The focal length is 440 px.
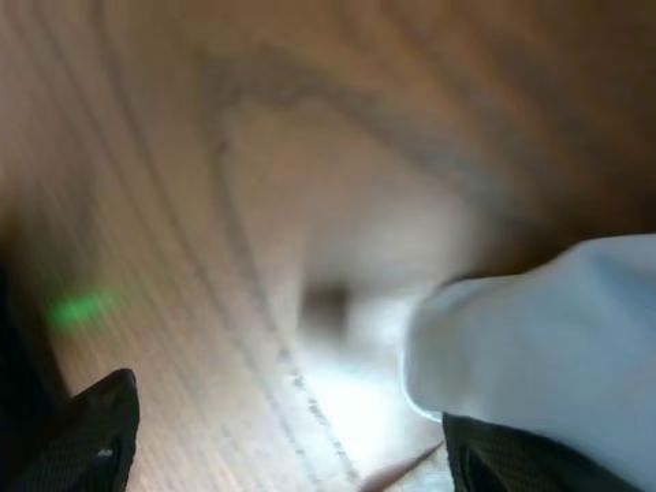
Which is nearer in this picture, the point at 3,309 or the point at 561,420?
the point at 561,420

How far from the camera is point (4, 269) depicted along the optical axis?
206 millimetres

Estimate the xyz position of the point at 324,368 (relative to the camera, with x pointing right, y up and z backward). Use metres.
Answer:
(-0.001, -0.032, -0.118)

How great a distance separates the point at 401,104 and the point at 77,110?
12.9cm

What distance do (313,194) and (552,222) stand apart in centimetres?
5.4

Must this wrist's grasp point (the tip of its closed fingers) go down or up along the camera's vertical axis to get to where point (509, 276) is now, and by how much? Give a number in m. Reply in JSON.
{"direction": "up", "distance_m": 0.028}

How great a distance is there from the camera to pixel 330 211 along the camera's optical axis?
11.1cm

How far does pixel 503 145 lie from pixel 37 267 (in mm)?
195

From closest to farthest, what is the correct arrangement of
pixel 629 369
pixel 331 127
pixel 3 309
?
pixel 629 369, pixel 331 127, pixel 3 309

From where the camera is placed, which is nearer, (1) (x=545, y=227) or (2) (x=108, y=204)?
(1) (x=545, y=227)

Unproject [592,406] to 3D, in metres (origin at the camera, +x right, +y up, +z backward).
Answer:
(0.046, -0.028, -0.081)

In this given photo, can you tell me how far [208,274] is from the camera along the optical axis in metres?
0.135

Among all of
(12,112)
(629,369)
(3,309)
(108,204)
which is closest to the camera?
(629,369)

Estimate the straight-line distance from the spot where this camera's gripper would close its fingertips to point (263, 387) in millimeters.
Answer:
37

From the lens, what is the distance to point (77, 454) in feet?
0.220

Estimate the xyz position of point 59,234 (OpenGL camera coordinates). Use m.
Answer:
(-0.113, 0.005, -0.176)

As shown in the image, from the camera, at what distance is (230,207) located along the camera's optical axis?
128 millimetres

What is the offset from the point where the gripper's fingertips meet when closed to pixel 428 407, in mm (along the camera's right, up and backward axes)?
(31, -2, -8)

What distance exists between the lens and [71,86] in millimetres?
161

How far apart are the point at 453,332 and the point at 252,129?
0.240ft

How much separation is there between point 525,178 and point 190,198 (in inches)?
3.68

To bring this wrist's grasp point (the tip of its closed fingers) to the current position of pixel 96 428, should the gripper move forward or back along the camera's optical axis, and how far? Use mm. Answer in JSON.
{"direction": "back", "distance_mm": 22}

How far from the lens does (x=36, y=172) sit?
0.180 m

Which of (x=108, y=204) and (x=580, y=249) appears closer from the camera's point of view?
(x=580, y=249)

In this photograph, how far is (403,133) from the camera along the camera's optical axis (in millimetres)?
100

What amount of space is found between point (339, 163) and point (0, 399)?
0.186m

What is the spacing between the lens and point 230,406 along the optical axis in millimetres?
137
